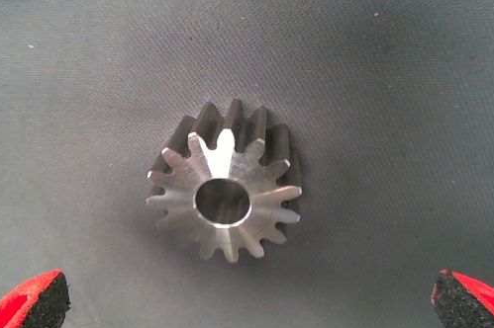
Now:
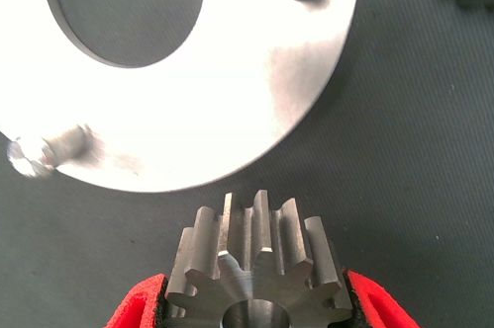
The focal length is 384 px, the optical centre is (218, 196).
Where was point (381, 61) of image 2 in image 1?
out of view
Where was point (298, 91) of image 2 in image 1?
out of view
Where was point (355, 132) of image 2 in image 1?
out of view
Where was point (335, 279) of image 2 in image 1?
on the gripper
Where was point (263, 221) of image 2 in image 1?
moved
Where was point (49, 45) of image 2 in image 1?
out of view
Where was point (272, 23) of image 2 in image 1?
out of view
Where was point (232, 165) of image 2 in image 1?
out of view
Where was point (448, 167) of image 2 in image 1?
out of view
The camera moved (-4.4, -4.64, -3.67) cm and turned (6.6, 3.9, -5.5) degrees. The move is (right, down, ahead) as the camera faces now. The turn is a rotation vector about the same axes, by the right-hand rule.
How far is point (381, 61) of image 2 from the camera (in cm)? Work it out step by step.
Match in image 1: out of view, so can't triangulate
Depth ≈ 11.9 cm
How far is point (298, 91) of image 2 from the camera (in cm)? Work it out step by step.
Match in image 1: out of view, so can't triangulate
Depth ≈ 11.8 cm
